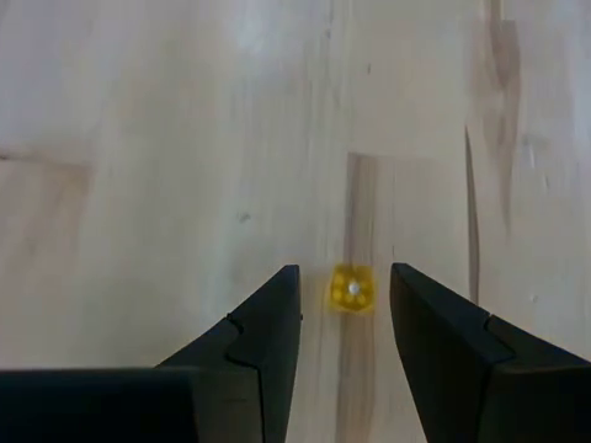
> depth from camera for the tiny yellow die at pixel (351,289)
~12.8 centimeters
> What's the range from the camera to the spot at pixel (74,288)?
~13.4 centimeters
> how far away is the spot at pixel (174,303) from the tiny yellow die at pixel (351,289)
~5.8 centimeters
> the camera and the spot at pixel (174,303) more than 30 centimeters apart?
no
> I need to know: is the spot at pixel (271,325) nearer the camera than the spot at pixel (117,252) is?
yes
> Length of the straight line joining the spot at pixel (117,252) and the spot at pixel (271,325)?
~8.5 centimeters
